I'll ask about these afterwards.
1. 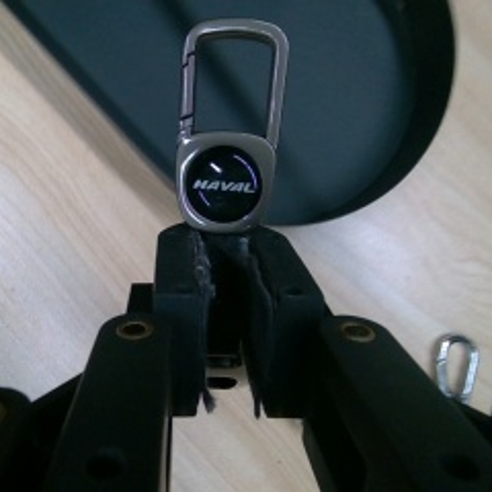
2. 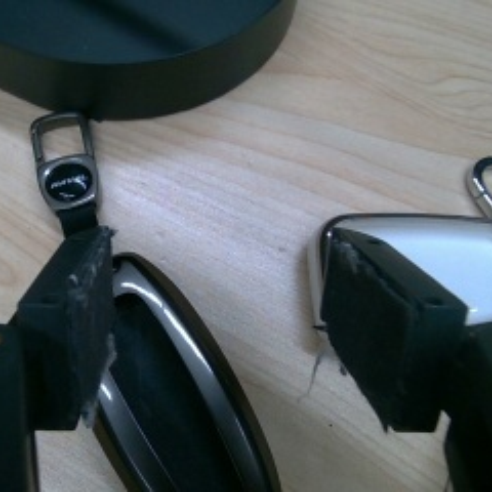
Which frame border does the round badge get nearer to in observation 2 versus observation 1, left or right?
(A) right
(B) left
B
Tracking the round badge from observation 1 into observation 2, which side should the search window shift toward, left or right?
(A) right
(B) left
B
